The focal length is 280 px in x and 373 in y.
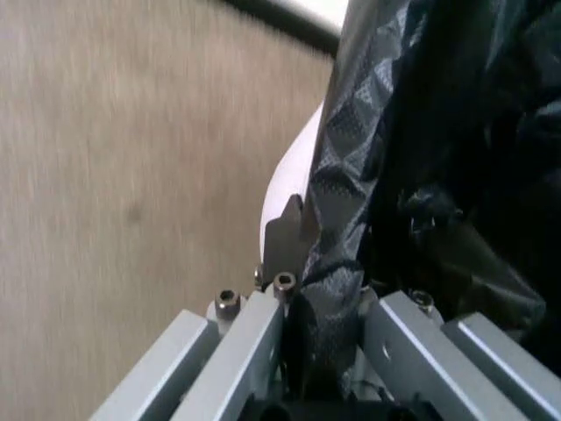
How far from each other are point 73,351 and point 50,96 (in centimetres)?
23.8

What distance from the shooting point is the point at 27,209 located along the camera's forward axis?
32.6 centimetres

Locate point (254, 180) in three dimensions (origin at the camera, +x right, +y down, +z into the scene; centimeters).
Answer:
(-3.9, -3.9, 46.4)

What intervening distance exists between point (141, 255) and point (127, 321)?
0.06 meters

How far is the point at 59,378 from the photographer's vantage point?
1.007ft

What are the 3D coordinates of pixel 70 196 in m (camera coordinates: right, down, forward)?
(-0.256, -0.015, 0.347)

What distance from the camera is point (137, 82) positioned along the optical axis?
1.354 ft

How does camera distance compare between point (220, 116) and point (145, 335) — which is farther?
point (220, 116)

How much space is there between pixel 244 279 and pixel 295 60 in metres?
0.34

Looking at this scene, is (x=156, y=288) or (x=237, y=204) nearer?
(x=156, y=288)

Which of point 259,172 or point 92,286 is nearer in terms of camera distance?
point 92,286

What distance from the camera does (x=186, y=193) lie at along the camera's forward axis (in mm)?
411

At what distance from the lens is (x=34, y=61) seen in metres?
0.36

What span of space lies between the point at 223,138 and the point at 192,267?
16.2 centimetres

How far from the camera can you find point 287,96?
0.53 m

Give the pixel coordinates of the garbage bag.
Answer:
(329, 298)

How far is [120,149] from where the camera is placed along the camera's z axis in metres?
0.38

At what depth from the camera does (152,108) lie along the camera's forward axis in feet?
1.36
